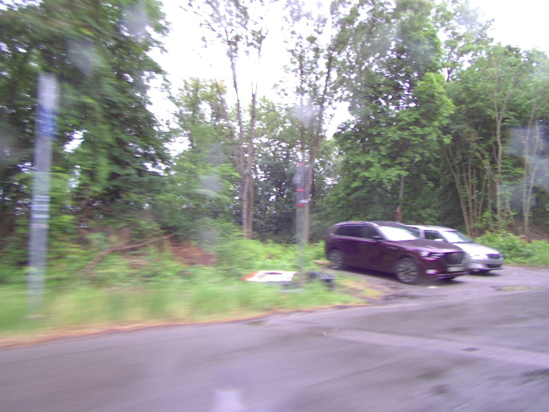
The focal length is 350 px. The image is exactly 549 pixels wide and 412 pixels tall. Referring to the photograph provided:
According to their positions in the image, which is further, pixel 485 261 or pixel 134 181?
pixel 134 181

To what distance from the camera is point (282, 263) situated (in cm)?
1271

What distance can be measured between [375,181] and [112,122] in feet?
67.5

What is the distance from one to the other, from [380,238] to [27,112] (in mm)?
18651

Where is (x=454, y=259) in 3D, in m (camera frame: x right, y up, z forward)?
(4.98, -1.45, 10.22)

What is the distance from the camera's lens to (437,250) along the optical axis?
33.1 feet

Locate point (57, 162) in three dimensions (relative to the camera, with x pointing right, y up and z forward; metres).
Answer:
(-6.16, 1.18, 9.69)

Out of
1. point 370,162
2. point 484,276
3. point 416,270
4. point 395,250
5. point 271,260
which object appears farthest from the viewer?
point 370,162

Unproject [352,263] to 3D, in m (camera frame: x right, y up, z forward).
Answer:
(2.62, -1.88, 12.21)

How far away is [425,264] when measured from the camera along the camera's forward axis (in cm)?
998

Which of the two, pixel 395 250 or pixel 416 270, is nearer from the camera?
pixel 416 270

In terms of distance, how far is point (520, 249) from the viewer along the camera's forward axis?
16699mm

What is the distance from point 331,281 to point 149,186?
12239 mm

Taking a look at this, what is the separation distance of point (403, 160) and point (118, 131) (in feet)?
57.4

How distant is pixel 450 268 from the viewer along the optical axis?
10.0m

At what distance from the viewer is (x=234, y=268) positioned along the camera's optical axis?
909 cm

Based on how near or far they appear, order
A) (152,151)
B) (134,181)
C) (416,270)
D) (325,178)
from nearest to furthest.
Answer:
(416,270) → (134,181) → (152,151) → (325,178)

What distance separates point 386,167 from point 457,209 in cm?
1138

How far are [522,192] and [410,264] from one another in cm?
1969

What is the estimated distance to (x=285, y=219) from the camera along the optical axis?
39.6 meters

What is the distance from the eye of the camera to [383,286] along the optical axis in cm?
979

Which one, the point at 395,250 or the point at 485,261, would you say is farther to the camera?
the point at 485,261

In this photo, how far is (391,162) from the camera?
2956 centimetres
